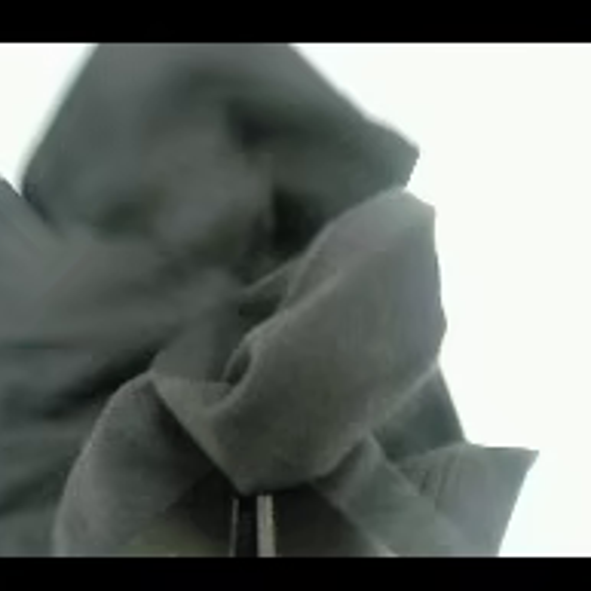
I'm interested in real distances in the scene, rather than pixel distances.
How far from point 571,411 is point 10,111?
0.280 m

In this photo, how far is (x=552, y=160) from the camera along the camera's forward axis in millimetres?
326

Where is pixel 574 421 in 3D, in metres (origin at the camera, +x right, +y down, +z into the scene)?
(0.124, 0.057, 0.323)

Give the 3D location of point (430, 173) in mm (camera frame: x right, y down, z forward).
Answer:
(59, -54, 320)

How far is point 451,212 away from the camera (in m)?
0.320

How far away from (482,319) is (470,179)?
6.3cm

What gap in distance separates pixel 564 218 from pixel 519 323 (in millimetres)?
50

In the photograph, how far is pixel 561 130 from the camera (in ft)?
1.072

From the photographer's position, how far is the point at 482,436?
1.035 ft

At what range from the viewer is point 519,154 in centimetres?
32.5

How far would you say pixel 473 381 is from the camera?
1.043 ft

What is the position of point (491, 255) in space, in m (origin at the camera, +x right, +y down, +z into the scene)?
(0.087, -0.017, 0.321)

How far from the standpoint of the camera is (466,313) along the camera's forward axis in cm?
31.9

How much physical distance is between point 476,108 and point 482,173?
29 mm

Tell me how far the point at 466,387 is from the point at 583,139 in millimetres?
121

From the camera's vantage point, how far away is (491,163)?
1.060 ft

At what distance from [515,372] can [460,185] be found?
8.7cm

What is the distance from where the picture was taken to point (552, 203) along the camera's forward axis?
32.4 centimetres
